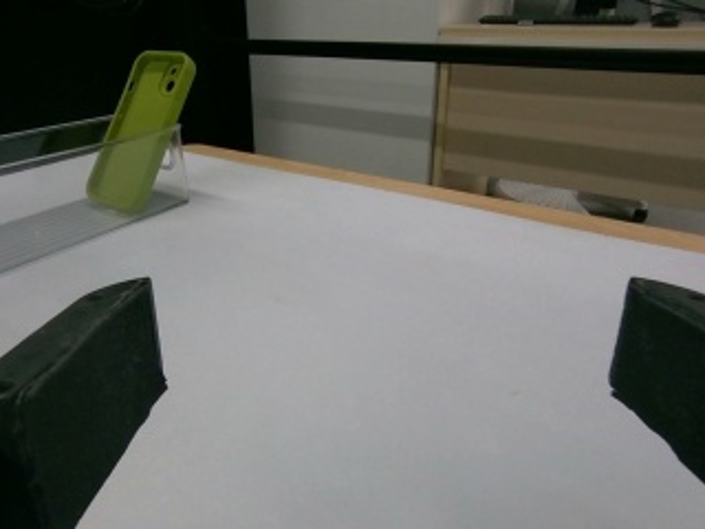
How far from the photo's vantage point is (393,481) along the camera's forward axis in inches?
7.36

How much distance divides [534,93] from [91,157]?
4.093 ft

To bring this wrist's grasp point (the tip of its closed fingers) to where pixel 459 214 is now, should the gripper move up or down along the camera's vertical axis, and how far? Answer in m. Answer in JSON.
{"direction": "up", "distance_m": 0.050}

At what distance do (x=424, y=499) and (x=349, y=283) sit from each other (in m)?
0.165

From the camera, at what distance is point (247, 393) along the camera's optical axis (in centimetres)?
23.1

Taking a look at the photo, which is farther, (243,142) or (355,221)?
(243,142)

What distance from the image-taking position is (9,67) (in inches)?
37.16

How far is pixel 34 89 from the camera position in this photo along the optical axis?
3.262 feet

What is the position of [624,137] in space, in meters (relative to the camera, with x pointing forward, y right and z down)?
(1.252, 0.706, -0.329)

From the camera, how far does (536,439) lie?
205 mm

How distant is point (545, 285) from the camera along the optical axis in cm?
31.9

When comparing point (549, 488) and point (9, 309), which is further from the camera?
point (9, 309)

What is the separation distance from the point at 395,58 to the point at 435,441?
43.98 inches

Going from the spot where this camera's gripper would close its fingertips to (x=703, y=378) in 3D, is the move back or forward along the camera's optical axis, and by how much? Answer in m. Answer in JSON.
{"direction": "back", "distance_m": 0.036}

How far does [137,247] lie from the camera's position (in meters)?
0.375

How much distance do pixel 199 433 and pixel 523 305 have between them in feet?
0.658

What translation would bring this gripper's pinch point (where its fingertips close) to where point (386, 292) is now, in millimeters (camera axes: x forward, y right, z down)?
(201, 16, 12)

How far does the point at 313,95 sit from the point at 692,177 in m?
1.150

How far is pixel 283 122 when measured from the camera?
178.2 centimetres

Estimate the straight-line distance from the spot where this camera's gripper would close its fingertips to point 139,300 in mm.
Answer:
53

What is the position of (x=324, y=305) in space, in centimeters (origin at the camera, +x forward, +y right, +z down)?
(30.0, -1.7, 2.5)

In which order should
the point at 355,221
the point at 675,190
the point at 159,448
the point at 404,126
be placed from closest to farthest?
the point at 159,448 → the point at 355,221 → the point at 675,190 → the point at 404,126

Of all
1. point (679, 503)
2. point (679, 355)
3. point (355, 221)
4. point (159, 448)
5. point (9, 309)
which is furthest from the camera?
point (355, 221)

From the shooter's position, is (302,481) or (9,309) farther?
(9,309)

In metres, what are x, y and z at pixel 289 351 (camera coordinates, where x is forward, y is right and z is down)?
(0.259, -0.034, 0.047)

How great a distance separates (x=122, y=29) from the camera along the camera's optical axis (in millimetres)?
1132

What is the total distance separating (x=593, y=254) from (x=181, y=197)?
0.359 m
